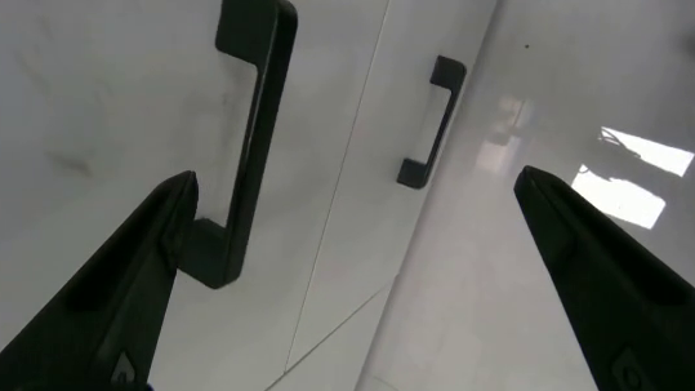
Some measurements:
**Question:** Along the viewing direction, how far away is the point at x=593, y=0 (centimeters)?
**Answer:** ~44.3 cm

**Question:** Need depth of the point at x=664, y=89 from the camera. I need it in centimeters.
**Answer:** ~42.3 cm

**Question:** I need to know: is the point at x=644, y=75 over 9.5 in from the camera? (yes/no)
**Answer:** Yes

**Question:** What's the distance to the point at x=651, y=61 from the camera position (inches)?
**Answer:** ~16.7 in

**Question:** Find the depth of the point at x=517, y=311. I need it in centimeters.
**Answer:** ~51.2 cm

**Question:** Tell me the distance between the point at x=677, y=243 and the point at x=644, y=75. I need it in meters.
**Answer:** ~0.167 m

